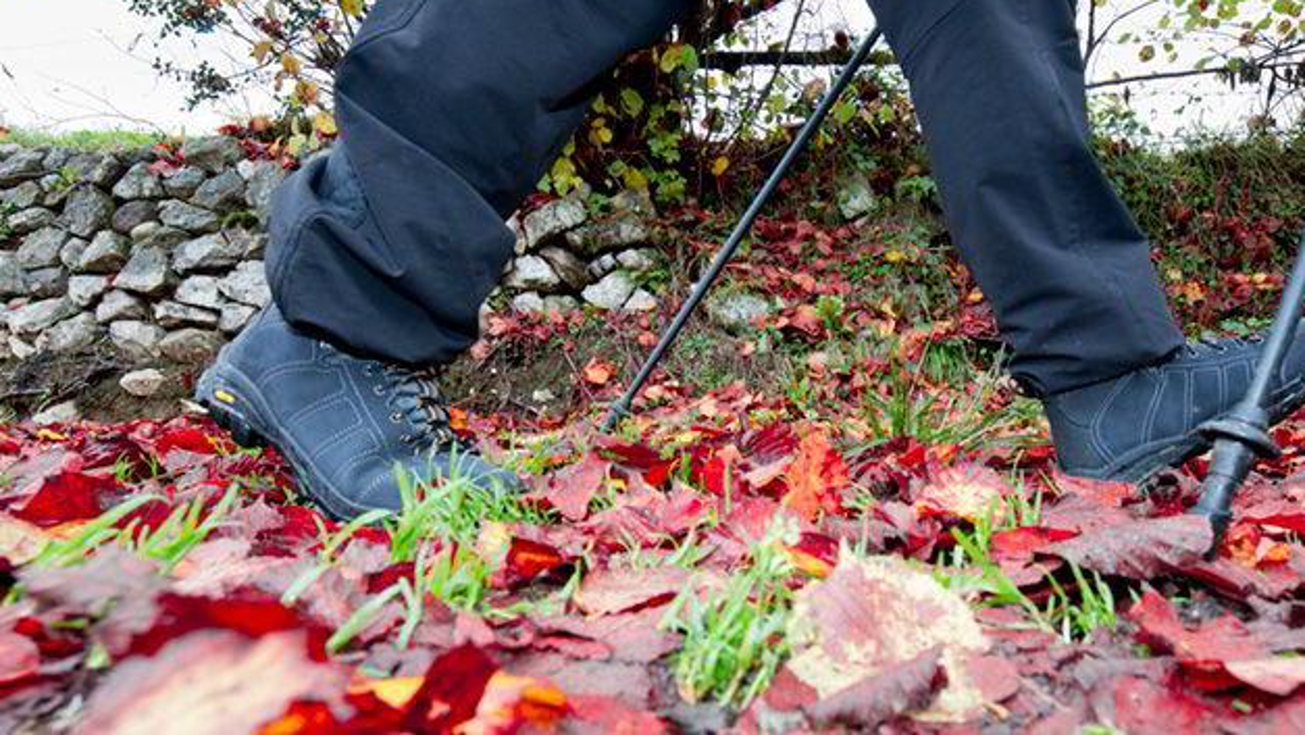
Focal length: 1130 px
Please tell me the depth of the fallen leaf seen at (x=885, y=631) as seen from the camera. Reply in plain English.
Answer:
Approximately 60.3 centimeters.
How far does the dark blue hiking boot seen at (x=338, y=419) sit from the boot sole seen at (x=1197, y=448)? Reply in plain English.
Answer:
Approximately 77.5 centimeters.
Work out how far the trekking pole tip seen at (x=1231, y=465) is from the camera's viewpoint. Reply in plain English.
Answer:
The camera is 83.0 centimeters from the trekking pole tip seen at (x=1231, y=465).
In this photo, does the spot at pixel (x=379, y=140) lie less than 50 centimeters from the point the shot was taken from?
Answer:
no
